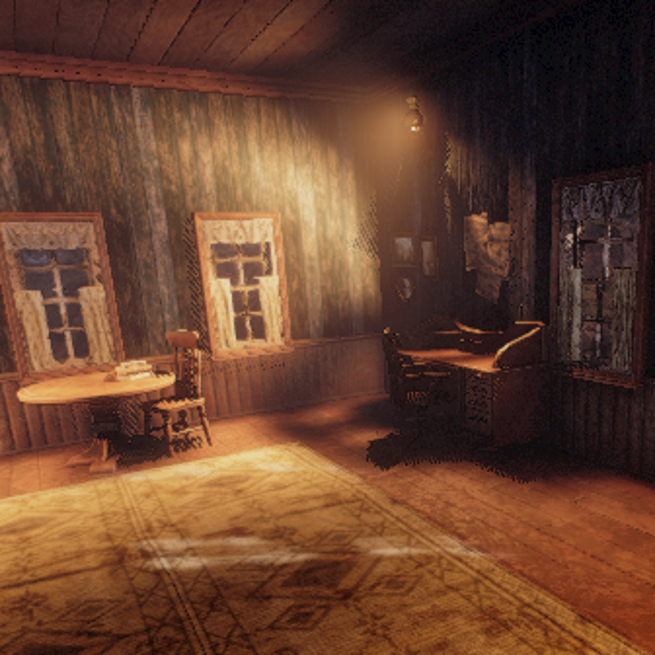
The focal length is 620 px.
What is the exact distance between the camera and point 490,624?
2894 millimetres

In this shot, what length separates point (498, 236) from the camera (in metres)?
6.41

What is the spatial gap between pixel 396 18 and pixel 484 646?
5.43 meters

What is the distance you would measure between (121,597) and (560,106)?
5.11 m

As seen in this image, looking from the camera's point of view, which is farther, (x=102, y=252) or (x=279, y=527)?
(x=102, y=252)

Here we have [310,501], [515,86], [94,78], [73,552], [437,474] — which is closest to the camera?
[73,552]

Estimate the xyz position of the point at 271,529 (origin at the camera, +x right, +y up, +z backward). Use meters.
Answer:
(-0.38, -1.44, -4.32)

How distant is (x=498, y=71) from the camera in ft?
20.6

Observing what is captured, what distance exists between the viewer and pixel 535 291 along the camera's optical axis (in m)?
5.96

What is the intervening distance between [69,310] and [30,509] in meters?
36.2

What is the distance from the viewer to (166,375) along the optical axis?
21.8 ft

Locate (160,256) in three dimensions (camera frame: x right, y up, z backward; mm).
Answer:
(-1842, 737, -7639)

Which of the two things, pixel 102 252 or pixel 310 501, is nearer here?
pixel 310 501

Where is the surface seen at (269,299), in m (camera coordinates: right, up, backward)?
(-0.67, 0.29, -8.12)

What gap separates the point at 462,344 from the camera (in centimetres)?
659

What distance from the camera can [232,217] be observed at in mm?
7866

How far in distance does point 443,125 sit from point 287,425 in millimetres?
3794

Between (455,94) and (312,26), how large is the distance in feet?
5.32

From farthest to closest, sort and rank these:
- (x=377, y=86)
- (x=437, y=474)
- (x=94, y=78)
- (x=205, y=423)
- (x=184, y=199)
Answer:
(x=377, y=86)
(x=184, y=199)
(x=94, y=78)
(x=205, y=423)
(x=437, y=474)

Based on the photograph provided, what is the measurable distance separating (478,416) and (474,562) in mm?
2341

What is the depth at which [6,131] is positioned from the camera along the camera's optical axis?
23.0 feet

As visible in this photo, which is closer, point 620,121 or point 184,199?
point 620,121

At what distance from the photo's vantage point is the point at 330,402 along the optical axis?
8.49 meters
